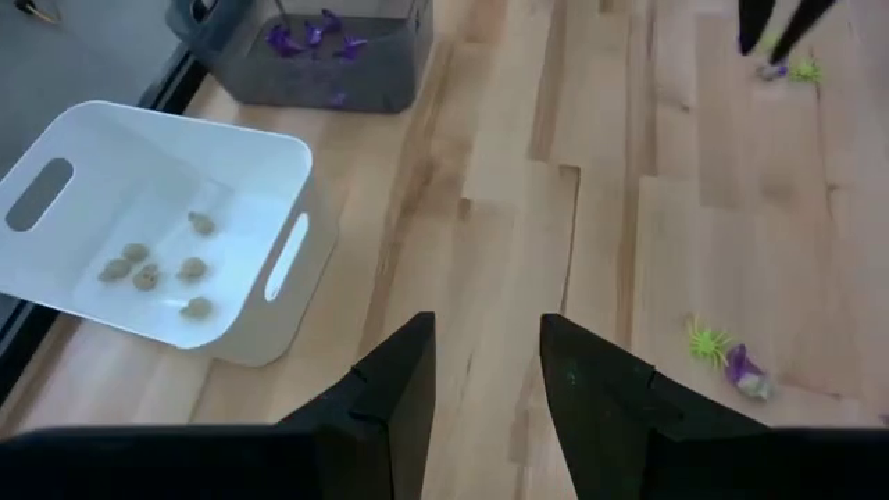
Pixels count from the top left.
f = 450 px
Q: If the gripper wants to steer clear of the yellow-green spider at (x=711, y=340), which way should it move laterally?
A: Left
Q: are your jaws right of the white bin at (x=153, y=165)? Yes or no?
A: Yes
Q: To drag the yellow-green spider across to the white bin at (x=153, y=165), does it go up or down in the image?
A: Up
Q: Picture the gripper moving 12 centimetres forward the way it points: would its fingertips end up past the white bin at (x=153, y=165)? Yes or no?
A: No
